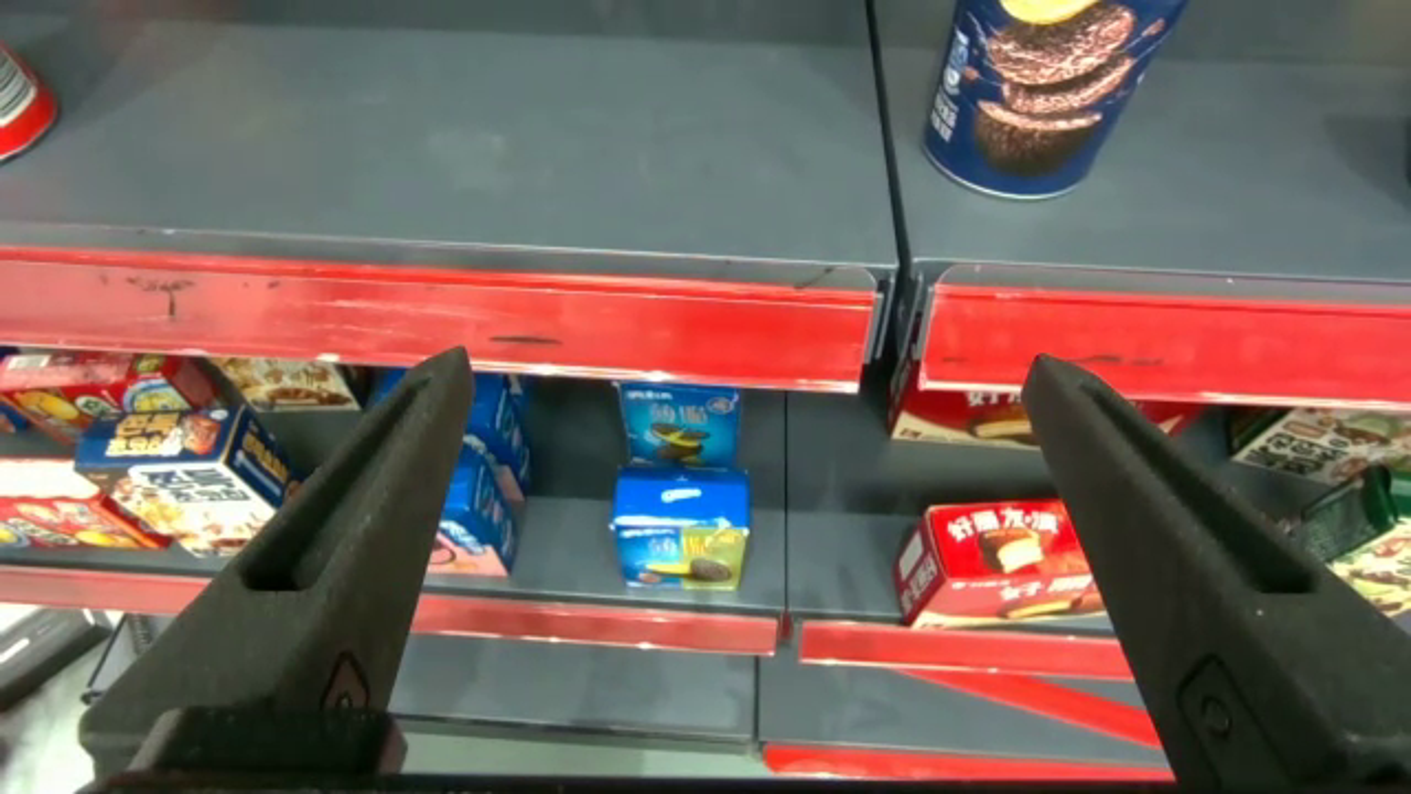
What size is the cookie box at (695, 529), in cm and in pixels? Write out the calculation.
True size ≈ 9.7 cm
Endpoints: (611, 526), (748, 531)
Size in pixels = sqrt((748 - 611)^2 + (531 - 526)^2) = 137 px
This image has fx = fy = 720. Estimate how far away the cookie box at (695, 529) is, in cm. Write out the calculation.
Depth = focal length * true size / size in pixels = 720 * 9.7 / 137 = 51.0 cm
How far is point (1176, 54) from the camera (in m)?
0.345
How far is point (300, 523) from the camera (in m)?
0.084
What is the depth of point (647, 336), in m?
0.283
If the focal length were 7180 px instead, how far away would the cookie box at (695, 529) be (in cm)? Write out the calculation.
Depth = focal length * true size / size in pixels = 7180 * 9.7 / 137 = 508.4 cm
